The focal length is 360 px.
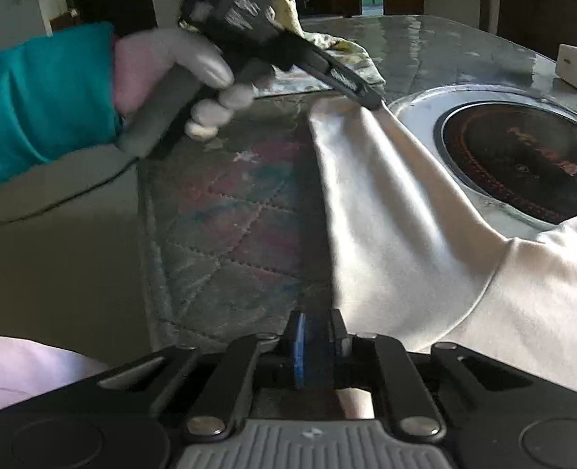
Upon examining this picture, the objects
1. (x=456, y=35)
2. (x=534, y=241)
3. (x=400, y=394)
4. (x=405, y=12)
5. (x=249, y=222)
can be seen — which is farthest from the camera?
(x=405, y=12)

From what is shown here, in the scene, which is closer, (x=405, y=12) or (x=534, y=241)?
(x=534, y=241)

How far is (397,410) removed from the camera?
0.059 m

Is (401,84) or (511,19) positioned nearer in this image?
(401,84)

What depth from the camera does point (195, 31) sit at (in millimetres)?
219

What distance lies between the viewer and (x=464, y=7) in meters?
2.047

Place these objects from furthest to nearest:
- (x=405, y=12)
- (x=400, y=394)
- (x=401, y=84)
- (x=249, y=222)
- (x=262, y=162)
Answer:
(x=405, y=12) → (x=401, y=84) → (x=262, y=162) → (x=249, y=222) → (x=400, y=394)

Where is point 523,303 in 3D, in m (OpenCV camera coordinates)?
(0.125, 0.038, 0.163)

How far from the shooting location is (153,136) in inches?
10.04

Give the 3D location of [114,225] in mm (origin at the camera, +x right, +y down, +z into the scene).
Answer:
(-148, -7, 285)

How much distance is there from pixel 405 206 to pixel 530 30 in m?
2.633

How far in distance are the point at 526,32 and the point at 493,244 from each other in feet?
8.752

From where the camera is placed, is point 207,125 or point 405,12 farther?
point 405,12

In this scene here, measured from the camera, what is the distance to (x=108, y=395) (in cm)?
6.3

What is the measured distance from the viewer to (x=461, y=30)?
62.6cm

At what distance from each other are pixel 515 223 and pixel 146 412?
0.249m

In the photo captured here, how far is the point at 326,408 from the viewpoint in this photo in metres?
0.136

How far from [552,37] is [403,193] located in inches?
98.53

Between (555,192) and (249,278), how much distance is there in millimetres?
252

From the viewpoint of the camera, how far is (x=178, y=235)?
0.799 ft

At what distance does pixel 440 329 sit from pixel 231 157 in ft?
0.730

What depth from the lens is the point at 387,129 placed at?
29.3cm

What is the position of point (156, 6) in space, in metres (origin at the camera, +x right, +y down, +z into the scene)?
(-1.594, -2.637, 3.444)
